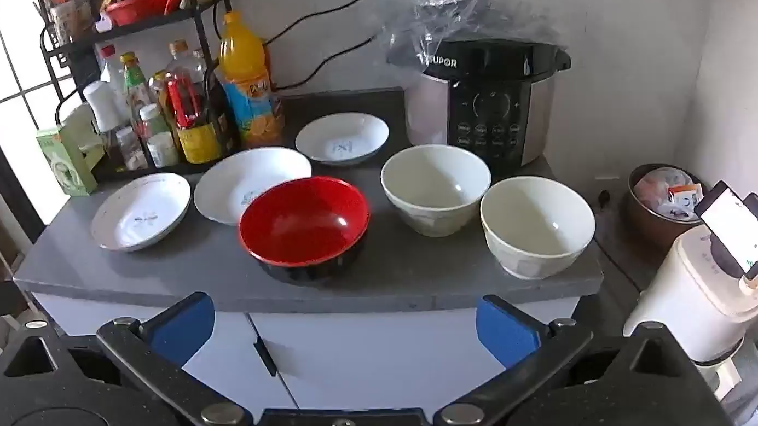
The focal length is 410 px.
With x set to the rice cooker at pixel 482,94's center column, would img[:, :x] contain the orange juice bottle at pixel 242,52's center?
Yes.

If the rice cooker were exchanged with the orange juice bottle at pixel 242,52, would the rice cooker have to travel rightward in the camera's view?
No.

